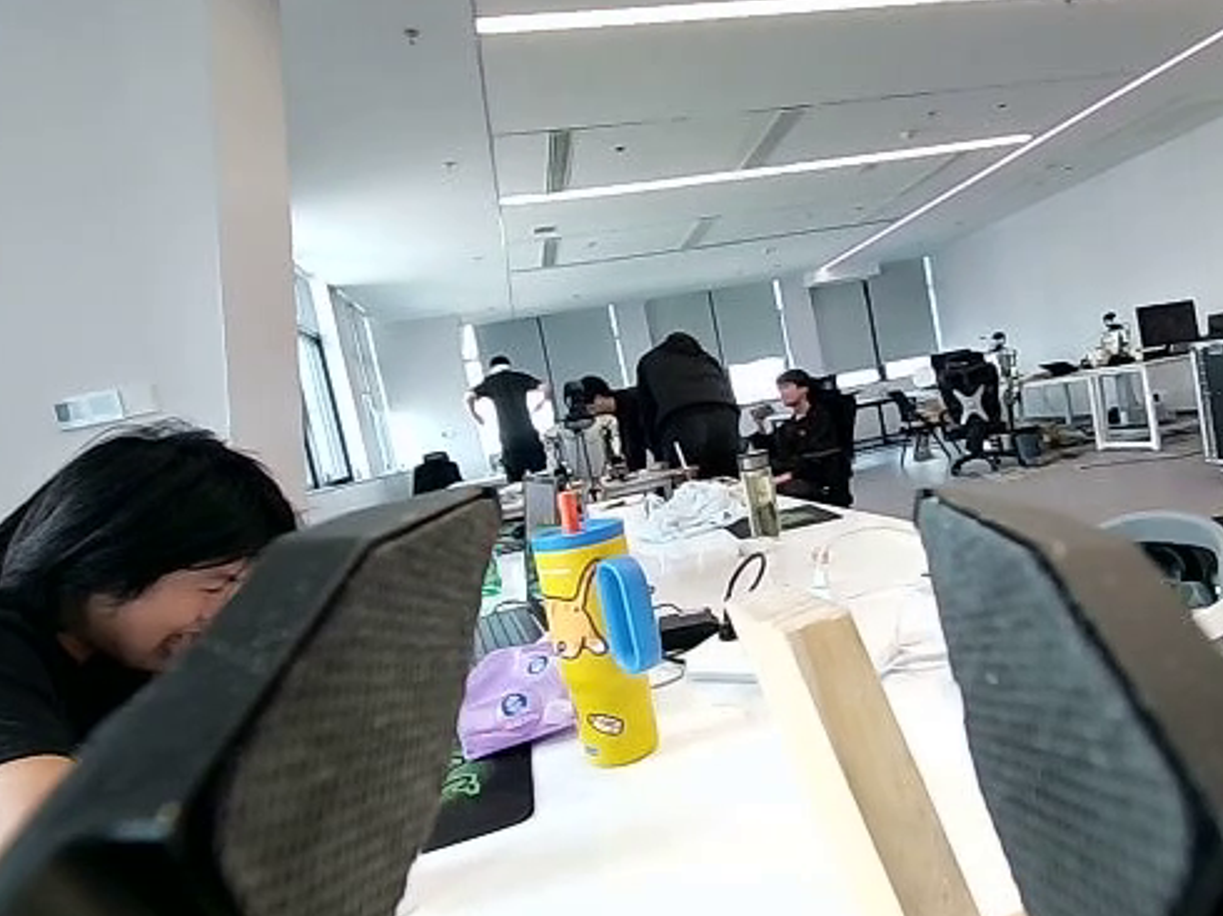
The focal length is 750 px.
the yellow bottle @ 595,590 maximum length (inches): 8
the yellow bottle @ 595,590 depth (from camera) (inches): 25
